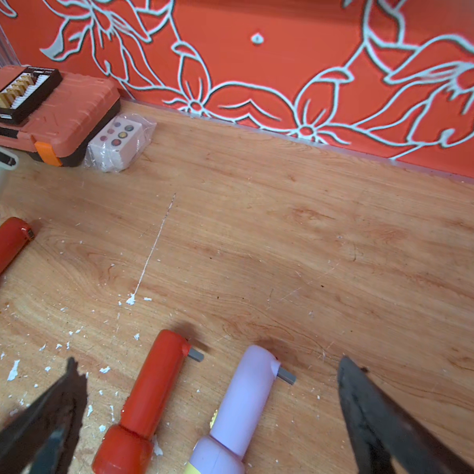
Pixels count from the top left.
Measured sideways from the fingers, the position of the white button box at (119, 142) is 160 millimetres to the left.
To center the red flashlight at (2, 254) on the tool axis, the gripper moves 279 millimetres to the left and 95 millimetres down.
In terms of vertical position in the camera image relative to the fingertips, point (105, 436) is further down.
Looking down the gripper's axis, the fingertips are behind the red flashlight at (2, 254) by 237 millimetres.
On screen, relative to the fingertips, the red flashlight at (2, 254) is higher.
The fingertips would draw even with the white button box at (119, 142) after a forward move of 406 millimetres.
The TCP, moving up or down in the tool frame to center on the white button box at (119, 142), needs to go 12 millimetres up.
